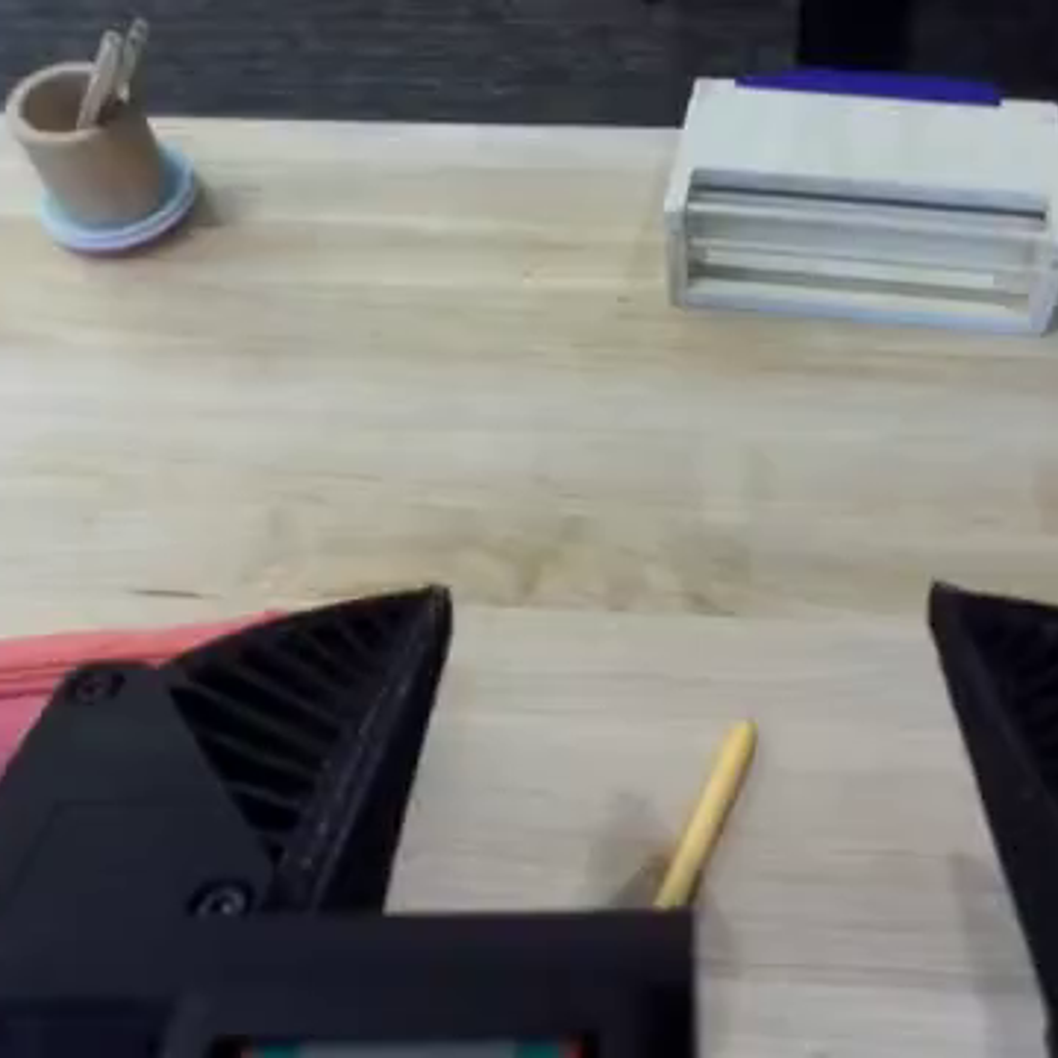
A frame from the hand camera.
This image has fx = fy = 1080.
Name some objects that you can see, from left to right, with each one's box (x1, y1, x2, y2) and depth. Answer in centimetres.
brown cup: [6, 62, 168, 229]; 53.3 cm
blue object: [38, 147, 200, 253]; 56.8 cm
yellow wooden stick: [652, 720, 758, 908]; 37.0 cm
blue object: [735, 68, 1002, 106]; 55.1 cm

